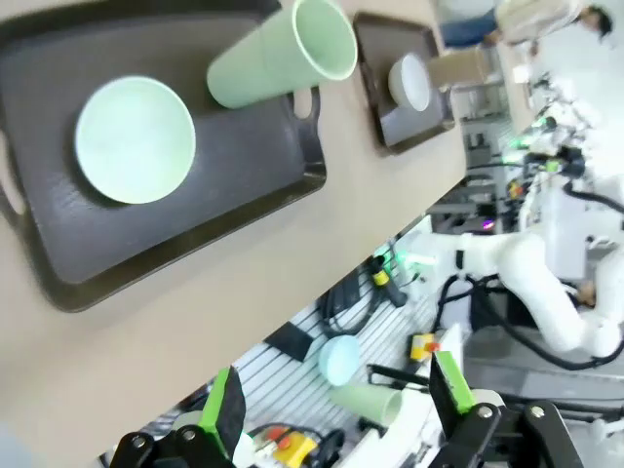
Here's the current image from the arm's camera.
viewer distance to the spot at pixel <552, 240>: 203.3 cm.
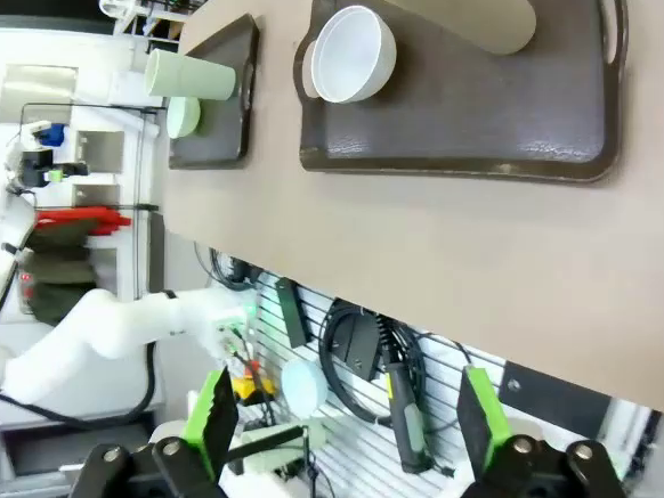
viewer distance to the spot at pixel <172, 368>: 383.1 cm.
